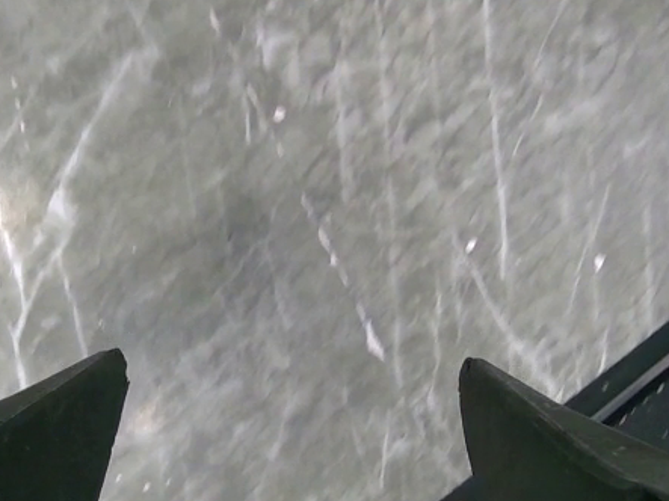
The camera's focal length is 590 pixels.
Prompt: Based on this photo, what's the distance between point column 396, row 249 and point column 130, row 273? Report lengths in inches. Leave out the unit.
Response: 5.9

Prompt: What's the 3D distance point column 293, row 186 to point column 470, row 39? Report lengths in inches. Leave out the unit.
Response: 5.7

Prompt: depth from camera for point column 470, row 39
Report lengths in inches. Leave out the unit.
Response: 14.5

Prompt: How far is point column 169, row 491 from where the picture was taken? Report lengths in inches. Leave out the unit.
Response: 11.8

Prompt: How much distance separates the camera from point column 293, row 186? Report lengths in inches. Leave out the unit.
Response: 12.8

